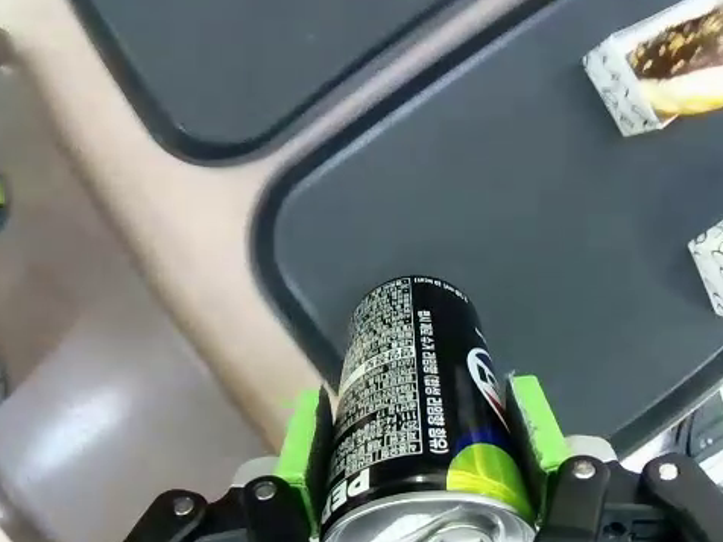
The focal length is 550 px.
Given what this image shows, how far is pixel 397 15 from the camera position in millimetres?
289

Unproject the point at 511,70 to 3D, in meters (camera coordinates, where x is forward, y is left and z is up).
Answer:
(0.288, -0.084, 0.113)

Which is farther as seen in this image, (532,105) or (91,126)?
(91,126)

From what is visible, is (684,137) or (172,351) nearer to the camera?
(684,137)

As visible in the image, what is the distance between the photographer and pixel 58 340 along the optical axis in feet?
1.14

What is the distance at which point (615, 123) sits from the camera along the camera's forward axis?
0.936ft

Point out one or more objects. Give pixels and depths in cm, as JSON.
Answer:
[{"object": "held soda can", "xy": [415, 392], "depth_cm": 14.0}, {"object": "chocolate-glazed donut", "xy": [704, 43], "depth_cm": 20.2}]

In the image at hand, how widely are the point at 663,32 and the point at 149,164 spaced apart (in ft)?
1.00

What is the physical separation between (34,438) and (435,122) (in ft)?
1.23

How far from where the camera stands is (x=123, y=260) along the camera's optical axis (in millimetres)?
330

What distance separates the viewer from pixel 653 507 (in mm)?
91

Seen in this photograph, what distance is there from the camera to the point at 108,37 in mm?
309

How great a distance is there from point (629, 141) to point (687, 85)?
0.08 m

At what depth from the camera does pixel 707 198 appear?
286mm

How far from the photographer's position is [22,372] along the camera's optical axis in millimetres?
356

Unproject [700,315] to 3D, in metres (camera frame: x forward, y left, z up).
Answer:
(0.299, -0.211, -0.030)

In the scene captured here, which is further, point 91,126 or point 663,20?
point 91,126

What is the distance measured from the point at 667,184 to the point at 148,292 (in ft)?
1.07
